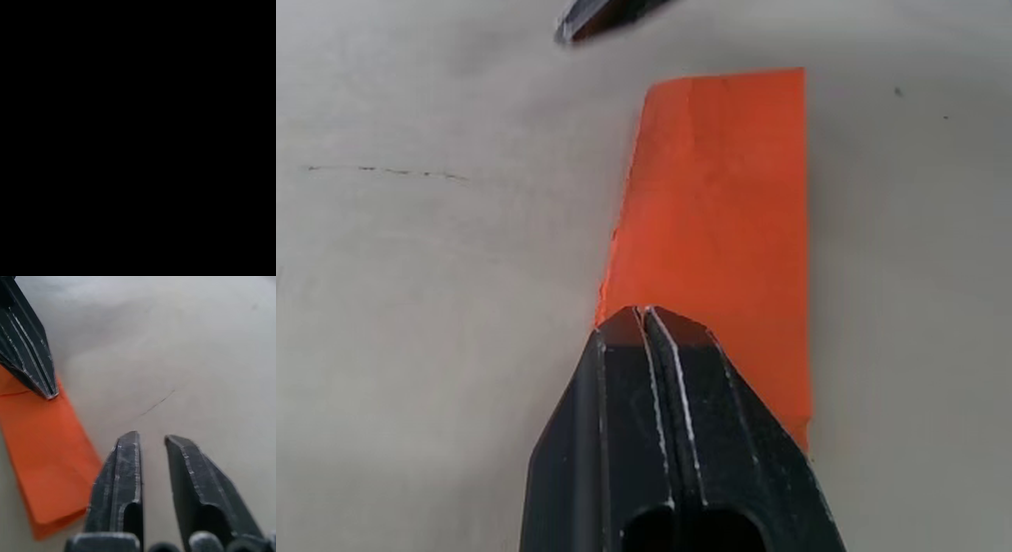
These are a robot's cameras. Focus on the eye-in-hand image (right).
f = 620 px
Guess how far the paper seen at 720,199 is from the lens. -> 123mm.
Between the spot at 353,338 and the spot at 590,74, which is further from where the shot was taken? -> The spot at 590,74.
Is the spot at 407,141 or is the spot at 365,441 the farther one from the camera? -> The spot at 407,141.
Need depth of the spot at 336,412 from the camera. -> 95mm.
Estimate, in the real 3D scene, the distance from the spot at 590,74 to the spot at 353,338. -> 94mm.
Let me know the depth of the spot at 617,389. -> 68mm.
